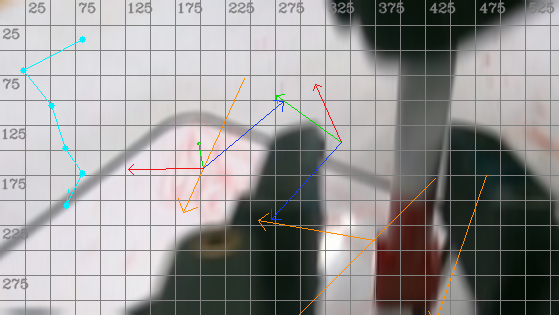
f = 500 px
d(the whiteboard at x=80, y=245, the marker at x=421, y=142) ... 17.1 cm
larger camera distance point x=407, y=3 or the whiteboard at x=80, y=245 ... the whiteboard at x=80, y=245
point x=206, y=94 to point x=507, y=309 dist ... 24.8 cm
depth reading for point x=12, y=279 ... 20.7 cm
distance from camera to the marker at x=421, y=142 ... 9.2 cm
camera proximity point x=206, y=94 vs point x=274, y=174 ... point x=274, y=174
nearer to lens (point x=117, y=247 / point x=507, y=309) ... point x=507, y=309
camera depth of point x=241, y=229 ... 8.4 cm
